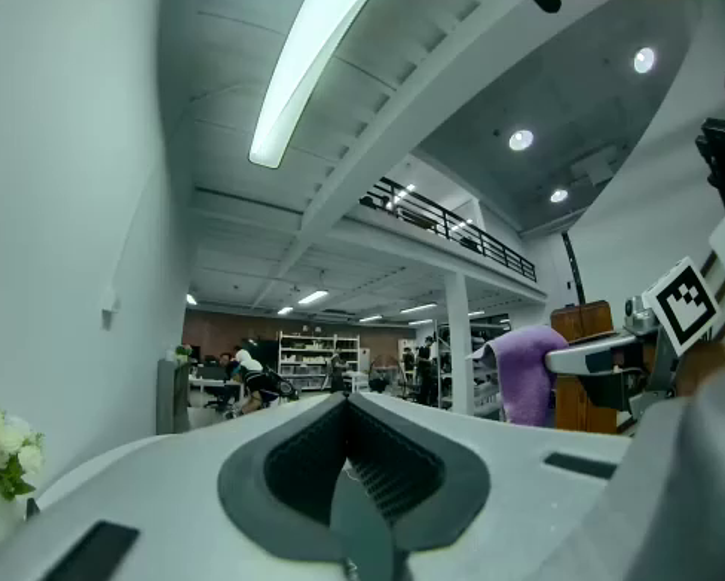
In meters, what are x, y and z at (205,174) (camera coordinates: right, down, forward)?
(-1.332, -1.003, 1.522)

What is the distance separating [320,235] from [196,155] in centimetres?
136.6

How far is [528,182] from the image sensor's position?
5333 mm

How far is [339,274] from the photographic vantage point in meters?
4.120

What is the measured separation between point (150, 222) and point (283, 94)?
972mm

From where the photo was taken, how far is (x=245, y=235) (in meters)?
2.579

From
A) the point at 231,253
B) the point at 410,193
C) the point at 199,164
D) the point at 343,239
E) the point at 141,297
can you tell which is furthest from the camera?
the point at 410,193

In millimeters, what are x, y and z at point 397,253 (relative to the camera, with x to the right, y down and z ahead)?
(443, -468, 2797)

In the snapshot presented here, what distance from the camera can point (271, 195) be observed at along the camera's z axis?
191.7cm

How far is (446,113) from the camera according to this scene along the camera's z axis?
3.183 feet

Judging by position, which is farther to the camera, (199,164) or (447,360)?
(447,360)

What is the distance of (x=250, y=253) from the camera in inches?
121.61

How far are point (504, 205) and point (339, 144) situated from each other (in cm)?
670.7

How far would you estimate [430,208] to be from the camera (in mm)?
4107

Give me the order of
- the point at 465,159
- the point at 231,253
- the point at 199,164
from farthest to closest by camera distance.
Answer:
the point at 465,159
the point at 231,253
the point at 199,164

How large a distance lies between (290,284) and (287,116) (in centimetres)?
361.9

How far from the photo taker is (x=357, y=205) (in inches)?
97.18

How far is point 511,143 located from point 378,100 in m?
4.375

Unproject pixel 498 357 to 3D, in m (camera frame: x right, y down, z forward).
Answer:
(0.153, 0.075, 0.229)

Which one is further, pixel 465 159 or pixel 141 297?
pixel 465 159

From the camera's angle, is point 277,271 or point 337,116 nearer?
point 337,116

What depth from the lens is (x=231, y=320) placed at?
517.8 cm

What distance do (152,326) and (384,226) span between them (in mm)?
2489
